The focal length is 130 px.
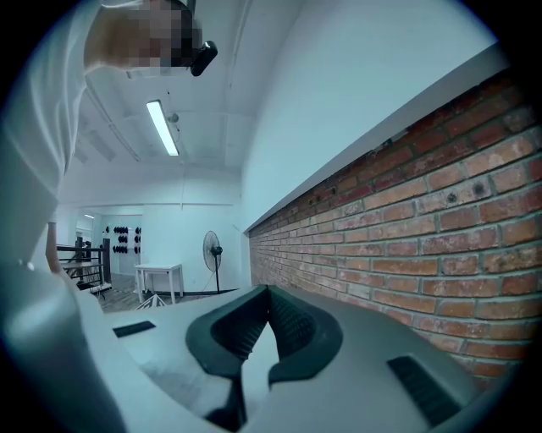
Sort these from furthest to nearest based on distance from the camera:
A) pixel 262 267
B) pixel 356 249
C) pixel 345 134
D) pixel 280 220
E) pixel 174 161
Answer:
pixel 174 161
pixel 262 267
pixel 280 220
pixel 356 249
pixel 345 134

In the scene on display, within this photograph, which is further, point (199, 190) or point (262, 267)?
point (199, 190)

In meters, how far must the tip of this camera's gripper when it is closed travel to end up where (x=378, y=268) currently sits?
0.48

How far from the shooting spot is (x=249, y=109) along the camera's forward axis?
1651 millimetres

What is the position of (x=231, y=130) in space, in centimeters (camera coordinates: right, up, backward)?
(-71.3, 162.7, -203.6)

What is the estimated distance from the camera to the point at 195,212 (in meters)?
2.70

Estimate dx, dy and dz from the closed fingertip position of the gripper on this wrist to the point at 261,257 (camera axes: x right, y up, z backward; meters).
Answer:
(-0.127, -0.516, -1.725)

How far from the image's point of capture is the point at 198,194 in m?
2.81

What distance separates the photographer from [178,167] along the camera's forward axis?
2.77 metres

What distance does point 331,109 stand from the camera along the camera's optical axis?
0.39 meters

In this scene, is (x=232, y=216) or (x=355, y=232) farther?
(x=232, y=216)

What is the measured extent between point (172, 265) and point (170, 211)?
1234mm

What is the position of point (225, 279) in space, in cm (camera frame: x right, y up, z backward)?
(-98.2, -133.9, -258.5)

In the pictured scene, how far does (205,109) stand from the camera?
1.50 meters

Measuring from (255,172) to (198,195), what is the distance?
1.92 meters

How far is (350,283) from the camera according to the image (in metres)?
0.47

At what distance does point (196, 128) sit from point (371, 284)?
10.019 feet

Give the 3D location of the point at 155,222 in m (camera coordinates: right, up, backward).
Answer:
(-2.623, -0.092, -2.349)

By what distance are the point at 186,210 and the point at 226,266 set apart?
1.59 m

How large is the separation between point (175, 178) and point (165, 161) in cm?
67.2

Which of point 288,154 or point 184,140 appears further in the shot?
point 184,140

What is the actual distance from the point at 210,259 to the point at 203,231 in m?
0.71

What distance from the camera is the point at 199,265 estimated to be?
2481 millimetres

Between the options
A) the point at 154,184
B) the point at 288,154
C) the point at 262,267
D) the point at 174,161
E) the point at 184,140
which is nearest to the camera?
the point at 288,154

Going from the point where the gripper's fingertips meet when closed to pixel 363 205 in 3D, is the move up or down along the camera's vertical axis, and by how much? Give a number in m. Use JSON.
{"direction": "up", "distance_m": 0.104}

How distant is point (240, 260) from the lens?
108.34 inches

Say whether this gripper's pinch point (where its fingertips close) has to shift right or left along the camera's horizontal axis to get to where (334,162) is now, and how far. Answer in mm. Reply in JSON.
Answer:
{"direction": "right", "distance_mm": 257}
